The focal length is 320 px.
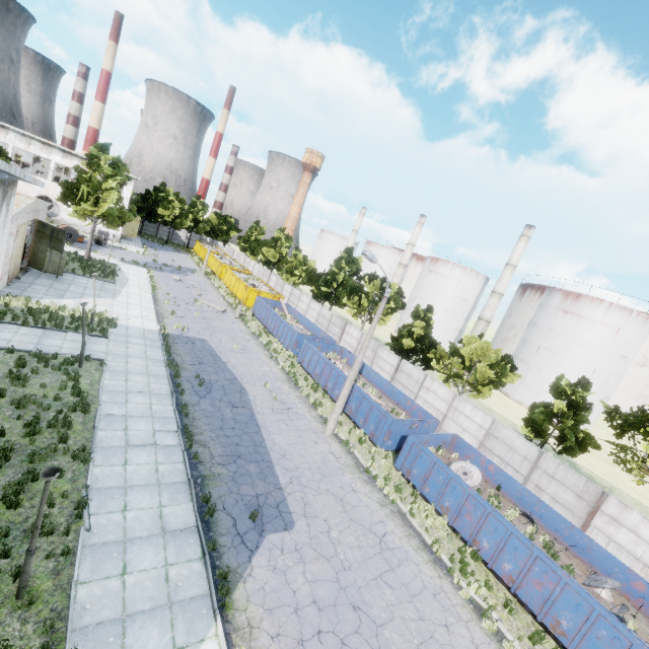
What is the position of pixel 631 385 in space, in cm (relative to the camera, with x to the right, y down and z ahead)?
(6700, 1340, 7088)

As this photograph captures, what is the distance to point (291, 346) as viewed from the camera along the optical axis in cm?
2938

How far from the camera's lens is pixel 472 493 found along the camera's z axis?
46.6ft

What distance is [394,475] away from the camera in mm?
17219

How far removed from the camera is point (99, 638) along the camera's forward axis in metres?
7.01

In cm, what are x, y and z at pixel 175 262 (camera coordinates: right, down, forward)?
(-2382, -1000, 5203)

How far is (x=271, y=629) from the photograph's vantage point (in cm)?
838

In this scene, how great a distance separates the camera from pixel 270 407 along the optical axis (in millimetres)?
19188

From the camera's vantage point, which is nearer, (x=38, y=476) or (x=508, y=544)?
(x=38, y=476)

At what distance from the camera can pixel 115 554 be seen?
8.67m

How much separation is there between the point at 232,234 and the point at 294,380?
6194cm

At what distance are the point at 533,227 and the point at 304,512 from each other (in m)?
55.2

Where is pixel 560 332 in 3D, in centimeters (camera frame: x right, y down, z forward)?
(3238, 104, 4456)

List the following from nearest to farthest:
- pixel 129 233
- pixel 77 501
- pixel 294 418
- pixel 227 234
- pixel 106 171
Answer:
pixel 77 501, pixel 294 418, pixel 106 171, pixel 129 233, pixel 227 234

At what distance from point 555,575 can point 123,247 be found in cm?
5536

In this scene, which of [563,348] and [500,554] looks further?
[563,348]

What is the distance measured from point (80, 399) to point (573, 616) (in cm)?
1976

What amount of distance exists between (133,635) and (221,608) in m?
2.01

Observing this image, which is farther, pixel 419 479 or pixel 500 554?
pixel 419 479

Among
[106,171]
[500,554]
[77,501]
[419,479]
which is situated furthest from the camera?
[106,171]

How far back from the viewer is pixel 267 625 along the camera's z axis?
8430 millimetres

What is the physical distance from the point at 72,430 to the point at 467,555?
16.5m

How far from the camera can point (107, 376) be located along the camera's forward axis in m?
16.1
